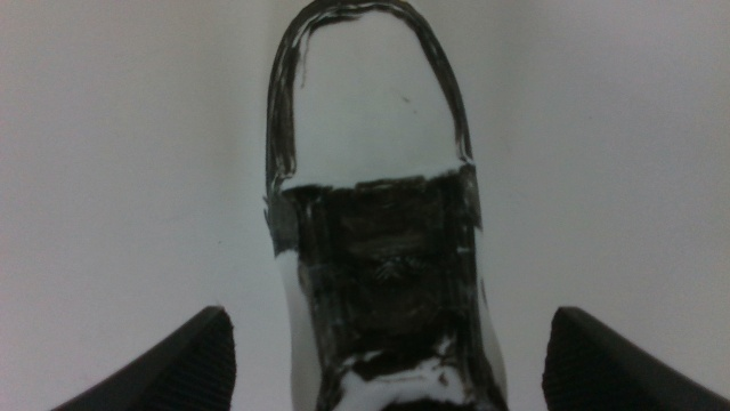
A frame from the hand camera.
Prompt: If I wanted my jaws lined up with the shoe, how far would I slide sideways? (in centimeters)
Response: Best guess: 0.3cm to the left.

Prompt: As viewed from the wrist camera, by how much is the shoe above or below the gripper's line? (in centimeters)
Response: Should be 3.2cm up.

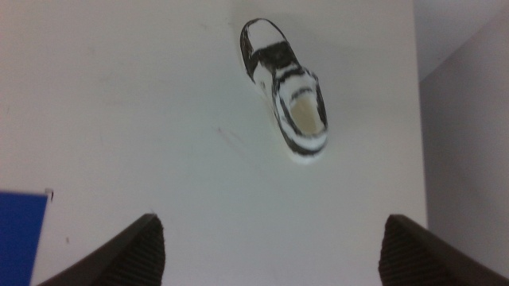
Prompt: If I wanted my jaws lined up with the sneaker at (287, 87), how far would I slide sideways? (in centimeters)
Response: Best guess: 2.3cm to the right.

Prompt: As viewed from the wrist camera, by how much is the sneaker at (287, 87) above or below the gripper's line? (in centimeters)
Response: Should be 0.2cm up.

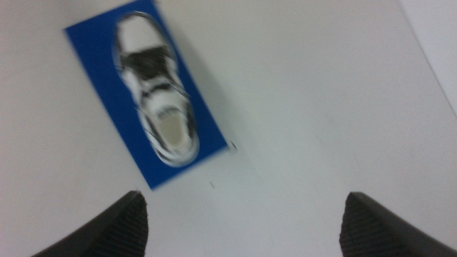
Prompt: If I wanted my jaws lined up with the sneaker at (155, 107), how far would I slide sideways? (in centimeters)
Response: Best guess: 7.6cm to the left.

